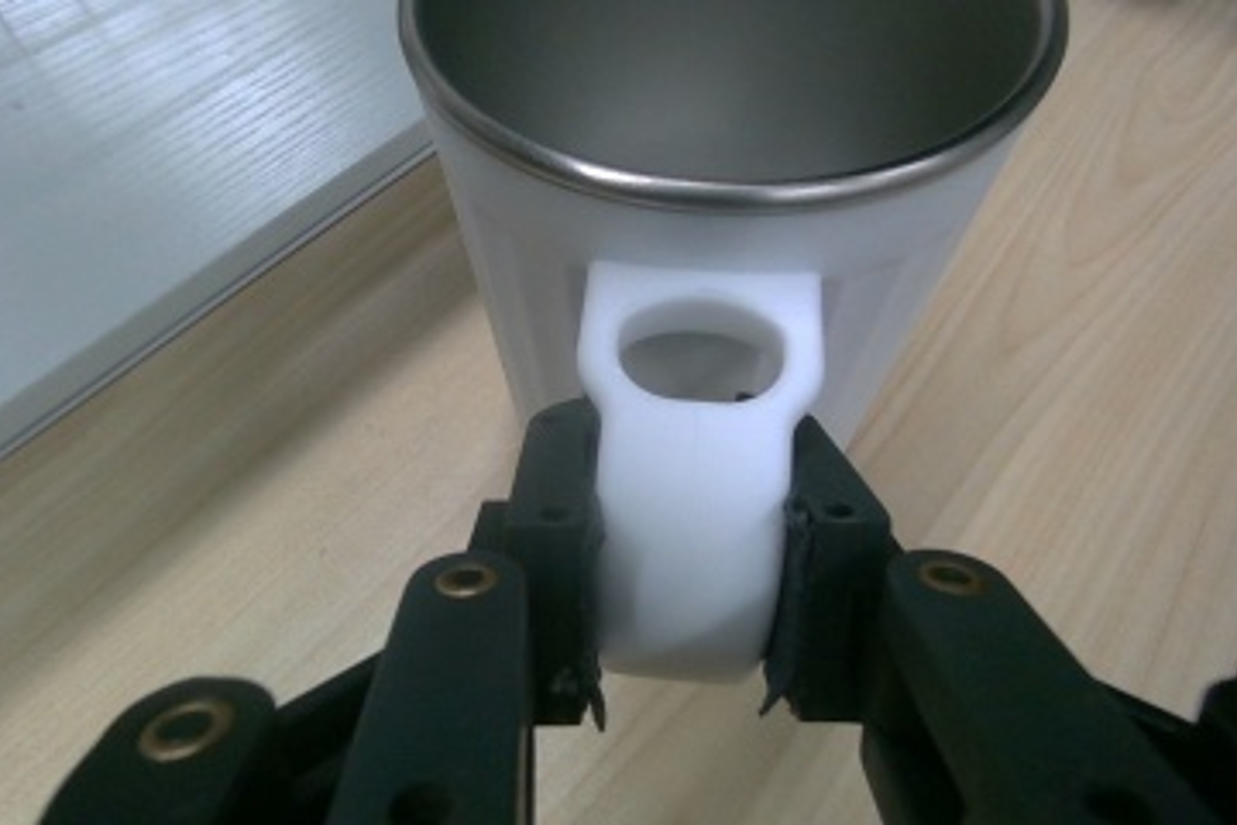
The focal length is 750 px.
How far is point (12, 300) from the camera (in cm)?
18.2
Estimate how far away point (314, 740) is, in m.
0.064
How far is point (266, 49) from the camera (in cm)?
23.5
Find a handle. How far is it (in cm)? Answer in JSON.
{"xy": [692, 500], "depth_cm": 7.9}
